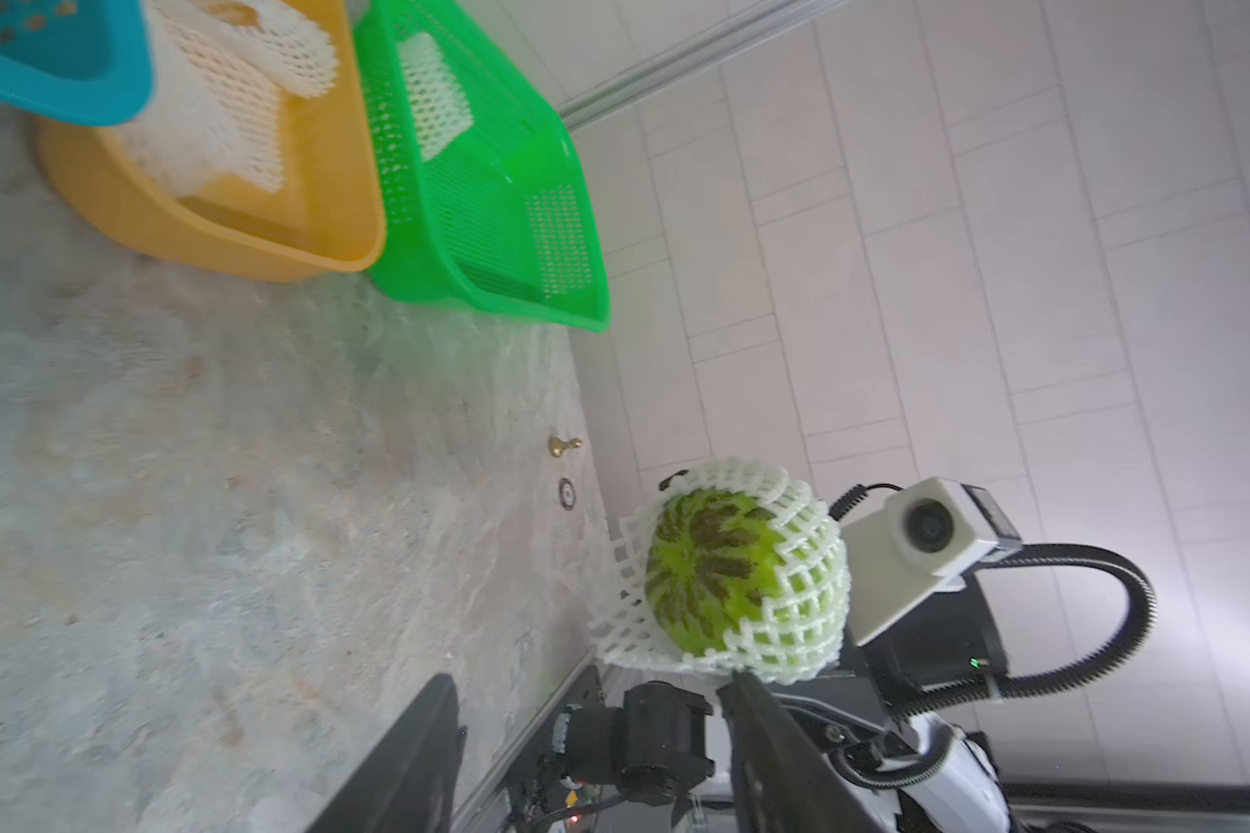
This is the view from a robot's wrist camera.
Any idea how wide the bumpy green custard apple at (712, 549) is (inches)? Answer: about 2.0 in
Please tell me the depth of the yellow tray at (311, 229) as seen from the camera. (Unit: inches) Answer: about 13.6 in
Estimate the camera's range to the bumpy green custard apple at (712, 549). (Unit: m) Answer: about 0.187 m
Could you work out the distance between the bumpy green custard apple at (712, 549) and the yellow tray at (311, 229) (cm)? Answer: about 32.6 cm
